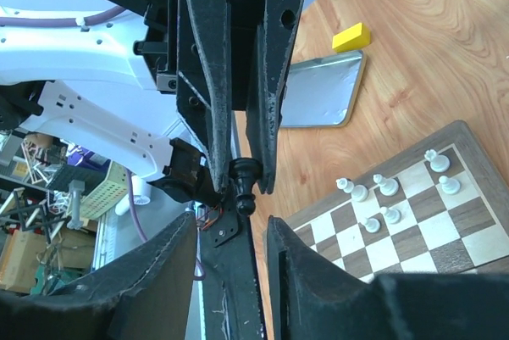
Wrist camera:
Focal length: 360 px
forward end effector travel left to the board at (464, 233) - 9.0 cm
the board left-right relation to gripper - Right
